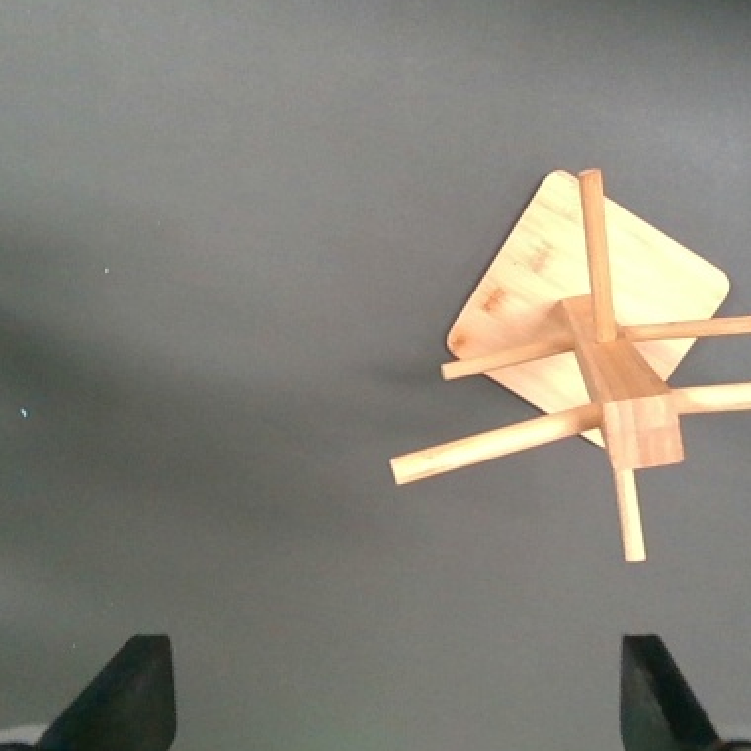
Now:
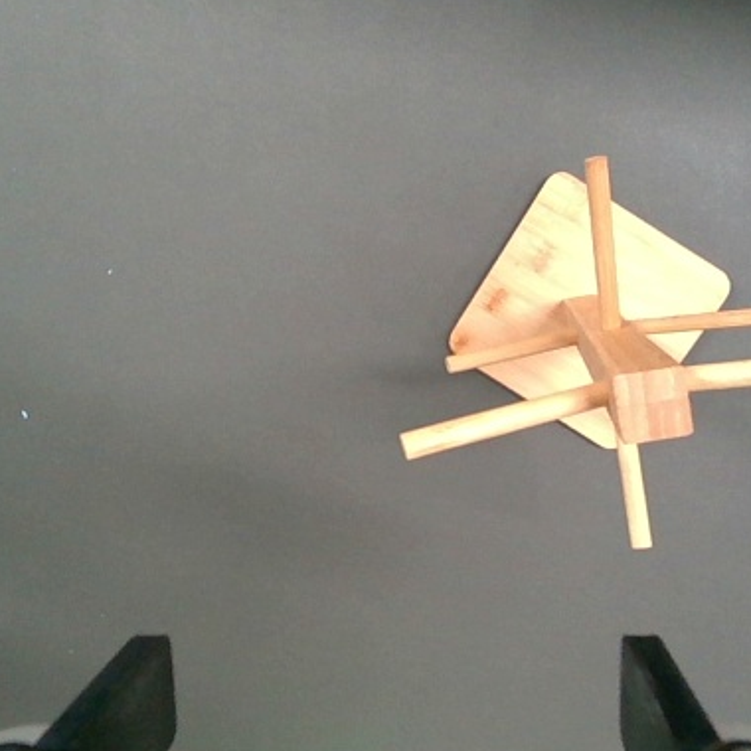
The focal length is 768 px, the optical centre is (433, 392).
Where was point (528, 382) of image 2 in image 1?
[527, 382]
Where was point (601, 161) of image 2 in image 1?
[595, 173]
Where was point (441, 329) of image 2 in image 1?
[439, 328]
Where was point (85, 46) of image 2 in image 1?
[78, 43]
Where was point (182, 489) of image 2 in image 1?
[182, 487]
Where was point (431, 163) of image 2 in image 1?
[428, 161]
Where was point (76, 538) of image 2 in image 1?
[77, 536]
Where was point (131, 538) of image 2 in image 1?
[131, 536]
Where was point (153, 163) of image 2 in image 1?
[147, 161]
